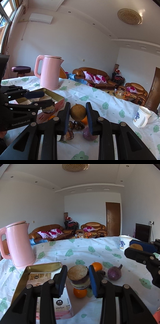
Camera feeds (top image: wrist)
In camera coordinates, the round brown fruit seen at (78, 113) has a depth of 3.8 inches.
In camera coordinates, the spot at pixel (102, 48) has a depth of 136.3 inches.
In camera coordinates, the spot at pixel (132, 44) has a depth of 119.5 inches.
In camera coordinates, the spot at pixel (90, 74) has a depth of 109.3 inches.
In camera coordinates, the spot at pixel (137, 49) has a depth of 121.9 inches.
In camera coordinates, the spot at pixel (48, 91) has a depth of 15.0 inches.
